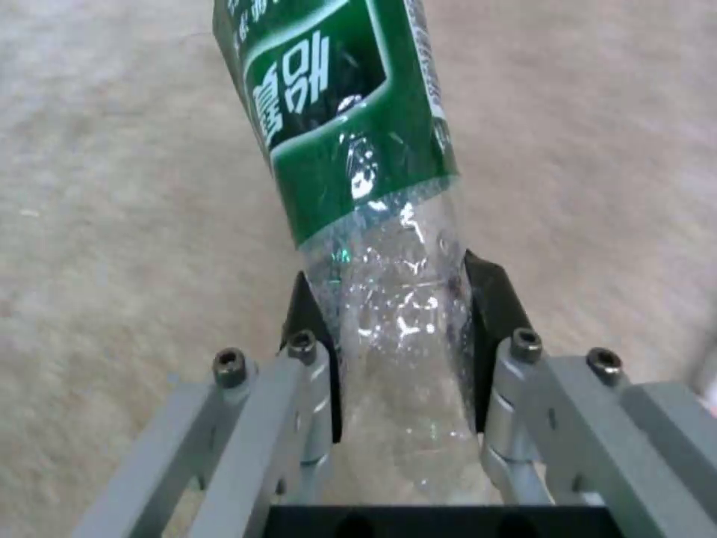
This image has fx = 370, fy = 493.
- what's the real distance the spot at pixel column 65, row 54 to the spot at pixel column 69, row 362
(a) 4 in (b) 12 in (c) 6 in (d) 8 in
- (a)
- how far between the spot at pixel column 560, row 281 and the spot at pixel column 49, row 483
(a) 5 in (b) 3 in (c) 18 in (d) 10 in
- (d)
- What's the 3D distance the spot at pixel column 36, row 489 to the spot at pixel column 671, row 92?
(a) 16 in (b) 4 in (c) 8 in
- (a)
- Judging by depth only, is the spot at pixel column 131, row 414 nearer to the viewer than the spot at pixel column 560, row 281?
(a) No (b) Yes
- (b)
